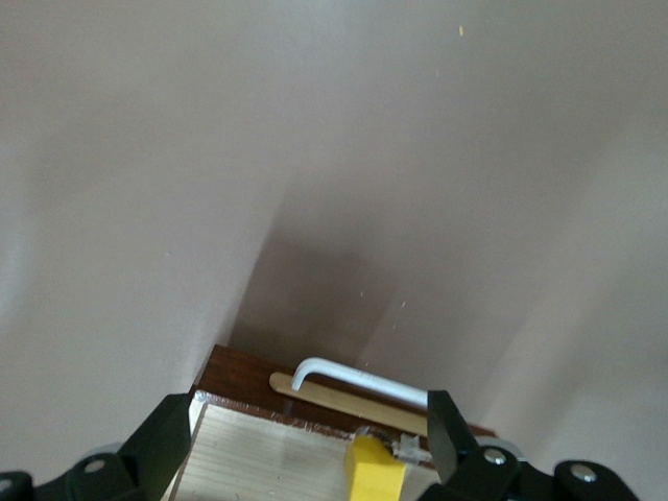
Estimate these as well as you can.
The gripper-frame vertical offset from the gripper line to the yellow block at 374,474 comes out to 0.17 meters down.
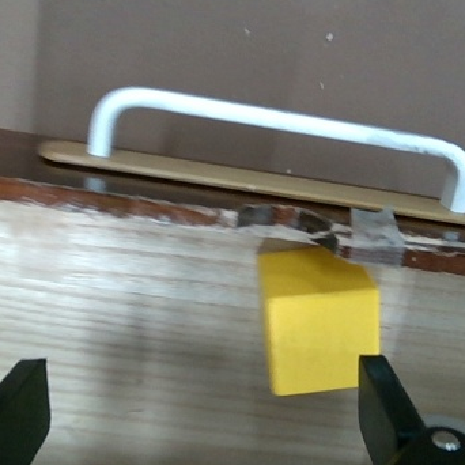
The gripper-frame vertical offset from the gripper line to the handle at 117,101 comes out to 0.08 meters up.
